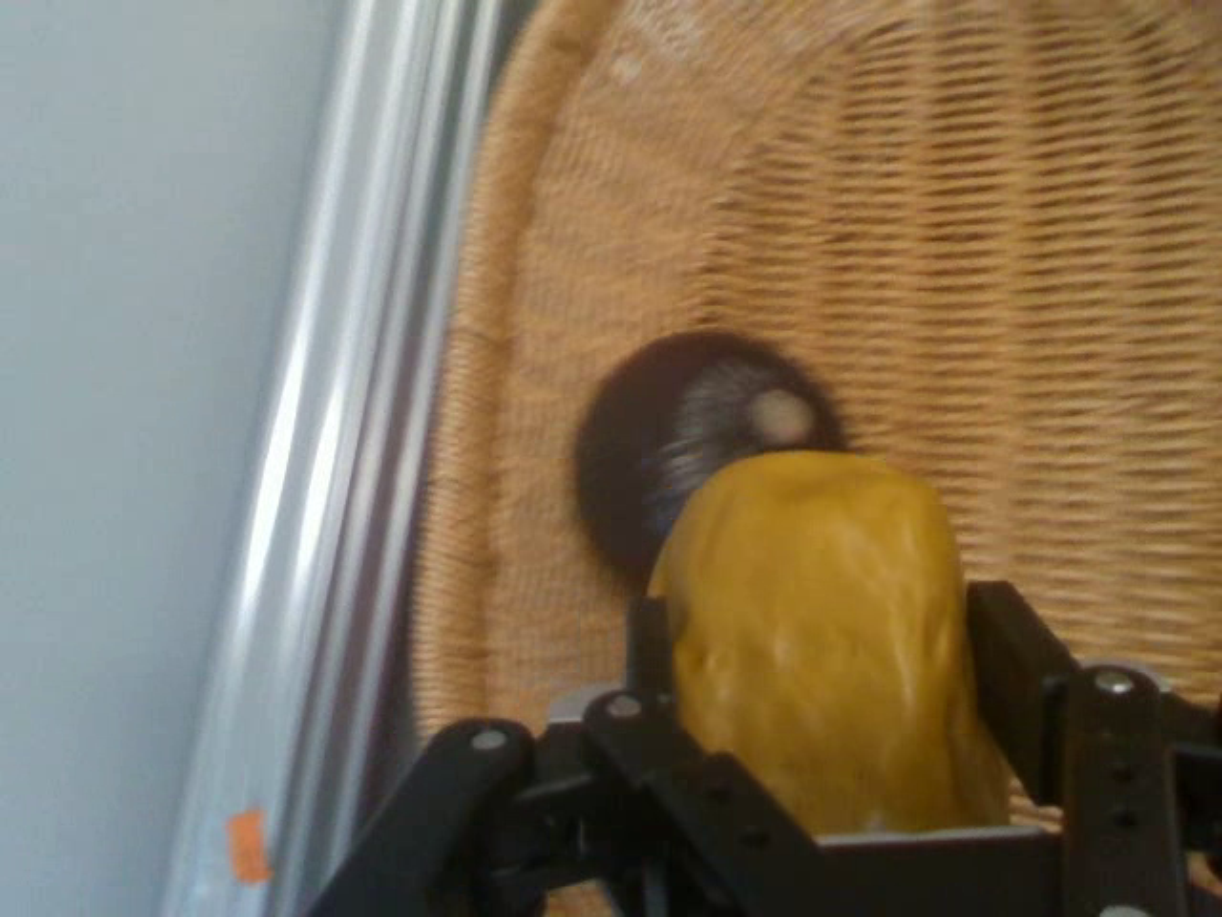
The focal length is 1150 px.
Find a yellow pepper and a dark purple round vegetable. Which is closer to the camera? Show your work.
Yellow pepper: pixel (808, 577), depth ≈ 17.0 cm
Dark purple round vegetable: pixel (697, 402), depth ≈ 29.6 cm
Depths: 17.0 < 29.6
Answer: yellow pepper
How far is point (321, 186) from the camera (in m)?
0.482
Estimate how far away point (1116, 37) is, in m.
0.322
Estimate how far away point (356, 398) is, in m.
0.454
